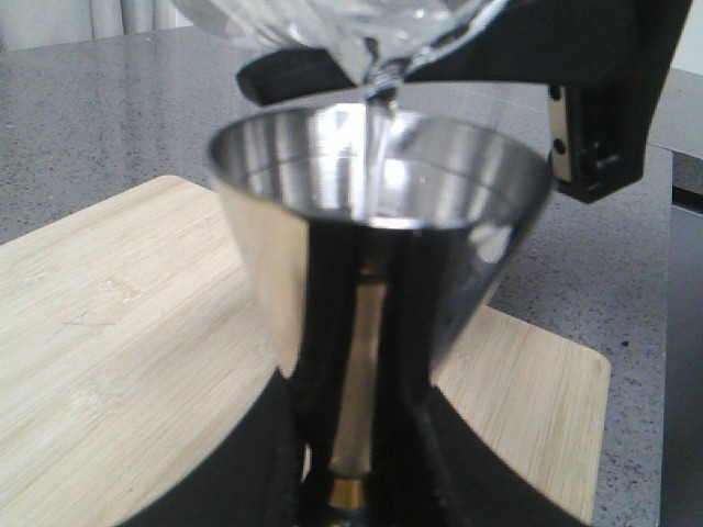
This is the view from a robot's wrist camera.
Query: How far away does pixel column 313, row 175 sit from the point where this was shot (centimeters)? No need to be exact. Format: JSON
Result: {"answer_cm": 13}
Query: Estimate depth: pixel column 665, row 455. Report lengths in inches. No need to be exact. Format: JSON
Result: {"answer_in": 10}
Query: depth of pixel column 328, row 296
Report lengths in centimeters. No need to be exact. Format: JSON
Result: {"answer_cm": 7}
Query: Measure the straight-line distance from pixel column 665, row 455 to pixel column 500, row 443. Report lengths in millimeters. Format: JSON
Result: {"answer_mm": 90}
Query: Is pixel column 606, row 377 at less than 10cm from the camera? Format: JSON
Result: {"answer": false}
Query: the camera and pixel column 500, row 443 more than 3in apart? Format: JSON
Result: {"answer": true}
